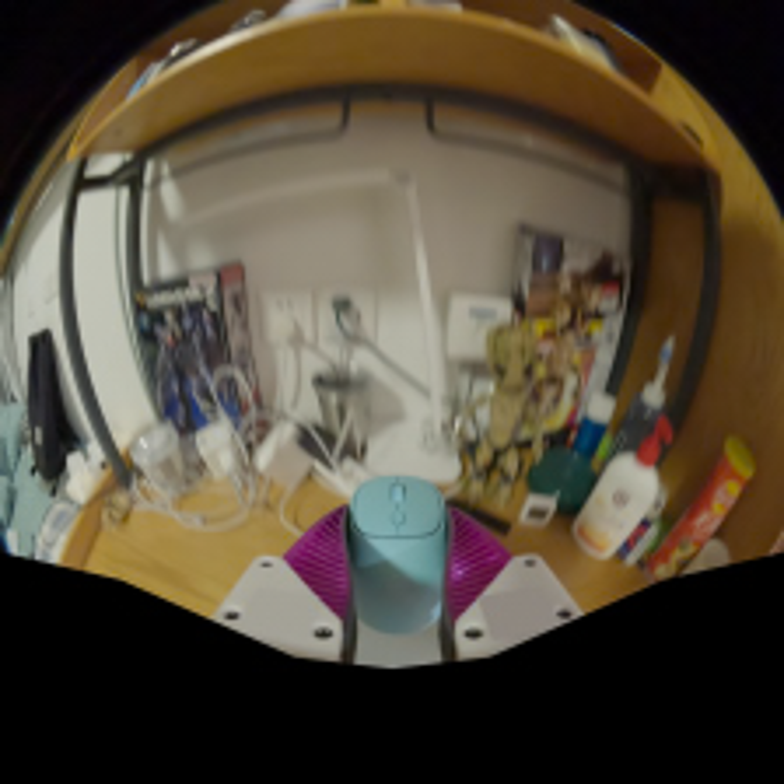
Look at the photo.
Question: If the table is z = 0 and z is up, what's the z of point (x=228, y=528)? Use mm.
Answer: 0

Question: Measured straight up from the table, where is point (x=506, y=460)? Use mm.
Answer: 64

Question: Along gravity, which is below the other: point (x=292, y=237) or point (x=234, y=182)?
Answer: point (x=292, y=237)

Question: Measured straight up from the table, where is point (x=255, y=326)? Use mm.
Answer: 198

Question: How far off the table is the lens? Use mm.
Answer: 332

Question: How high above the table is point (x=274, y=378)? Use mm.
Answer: 103

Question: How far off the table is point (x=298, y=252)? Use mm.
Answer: 311

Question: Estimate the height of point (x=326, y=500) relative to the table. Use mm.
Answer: 0

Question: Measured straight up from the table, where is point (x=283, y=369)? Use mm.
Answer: 121

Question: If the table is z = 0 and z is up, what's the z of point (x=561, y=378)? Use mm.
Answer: 146

